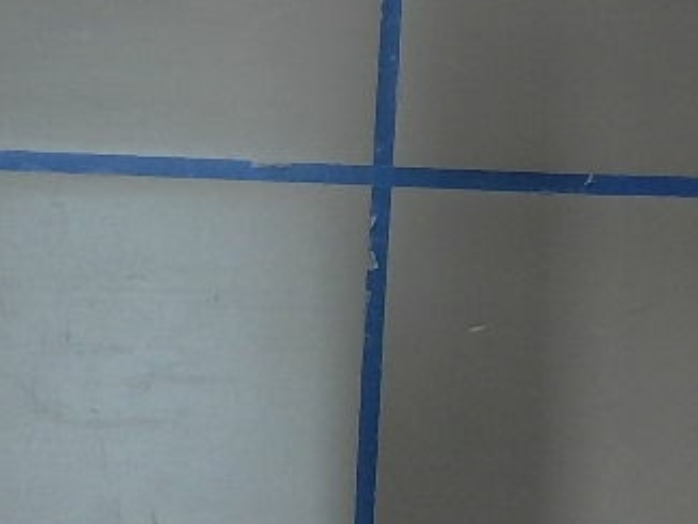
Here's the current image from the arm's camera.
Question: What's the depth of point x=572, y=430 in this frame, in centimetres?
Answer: 50.6

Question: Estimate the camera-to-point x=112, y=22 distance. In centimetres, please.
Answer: 46.7

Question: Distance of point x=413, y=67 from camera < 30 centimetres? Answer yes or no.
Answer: no

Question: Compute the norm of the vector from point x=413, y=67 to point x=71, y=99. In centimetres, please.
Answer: 16.5

